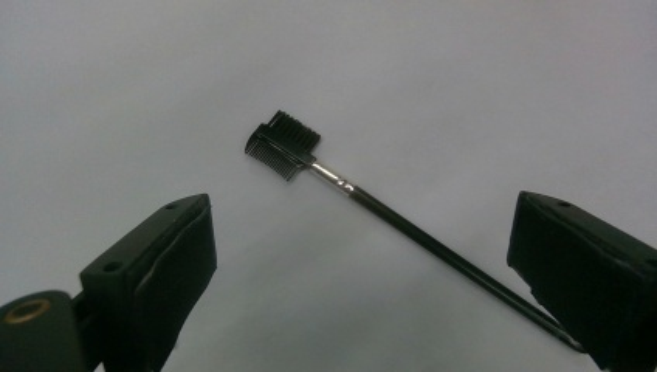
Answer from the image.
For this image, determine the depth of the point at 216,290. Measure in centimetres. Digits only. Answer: 13.9
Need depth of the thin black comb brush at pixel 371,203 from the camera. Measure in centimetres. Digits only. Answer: 14.6
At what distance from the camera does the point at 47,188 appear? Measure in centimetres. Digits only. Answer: 14.6
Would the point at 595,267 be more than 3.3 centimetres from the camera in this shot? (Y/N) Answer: Y
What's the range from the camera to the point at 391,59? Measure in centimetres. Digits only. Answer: 16.2
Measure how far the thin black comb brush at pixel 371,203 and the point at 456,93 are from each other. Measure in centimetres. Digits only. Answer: 6.8
